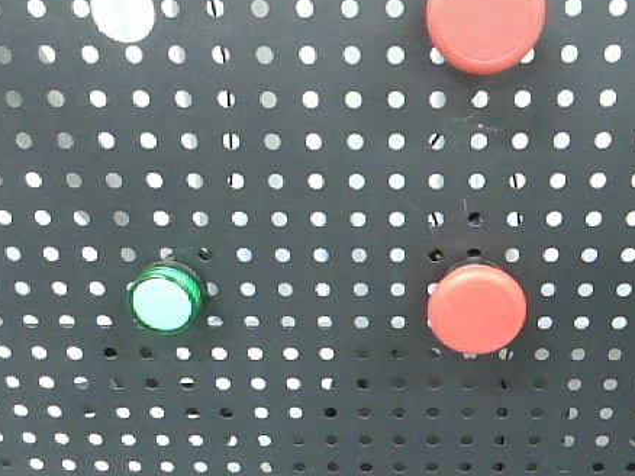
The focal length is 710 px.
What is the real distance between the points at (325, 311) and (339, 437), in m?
0.066
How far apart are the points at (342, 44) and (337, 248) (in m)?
0.080
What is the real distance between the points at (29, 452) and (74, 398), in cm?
4.3
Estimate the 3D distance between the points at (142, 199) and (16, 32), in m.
0.072
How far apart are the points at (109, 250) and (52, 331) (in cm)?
5.1
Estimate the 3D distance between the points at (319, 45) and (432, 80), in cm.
4.3
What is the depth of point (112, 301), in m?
0.306
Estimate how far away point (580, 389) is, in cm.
32.2
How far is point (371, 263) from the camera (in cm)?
29.6
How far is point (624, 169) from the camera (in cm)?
27.7
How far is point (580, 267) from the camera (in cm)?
29.4
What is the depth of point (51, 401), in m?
0.329
